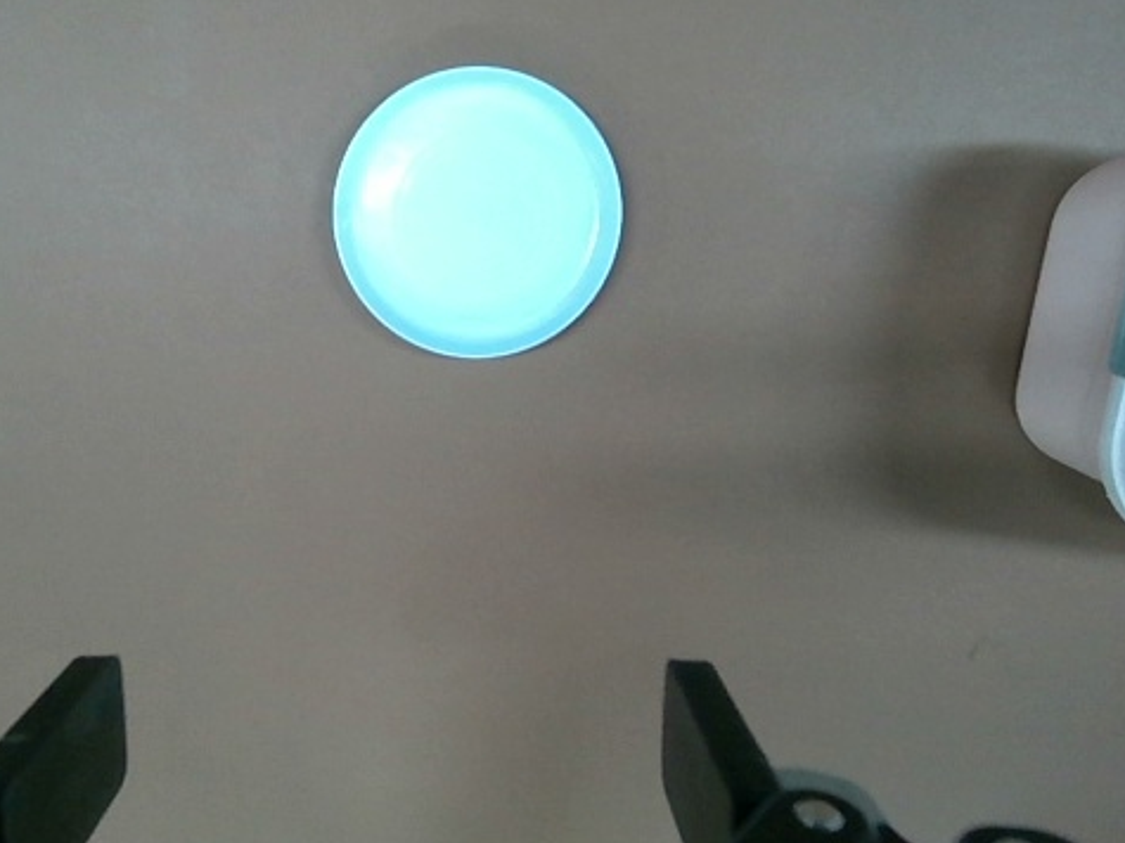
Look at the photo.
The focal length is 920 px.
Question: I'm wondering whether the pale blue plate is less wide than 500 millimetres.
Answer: yep

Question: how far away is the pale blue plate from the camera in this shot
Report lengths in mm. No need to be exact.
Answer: 600 millimetres

